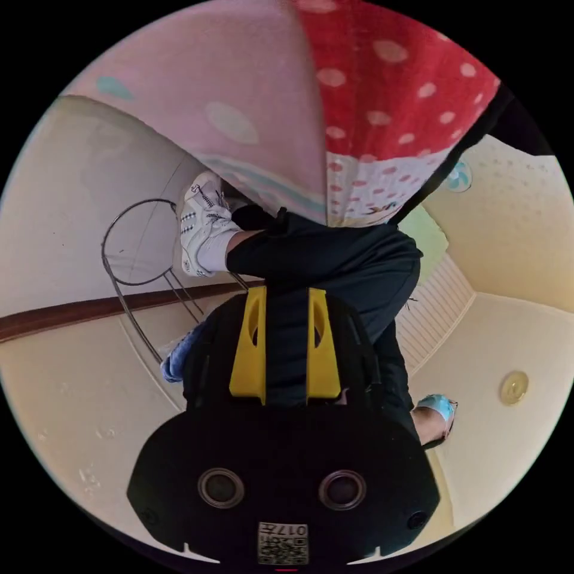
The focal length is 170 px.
Query: Along the viewing direction, how far away is the point at 345,348?
Result: I'd say 7.8 centimetres.
Query: Along the viewing direction, how far away is the point at 267,270?
Result: I'd say 30.5 centimetres.
Query: Along the viewing direction, how far away is the point at 217,201?
Result: I'd say 35.1 centimetres.
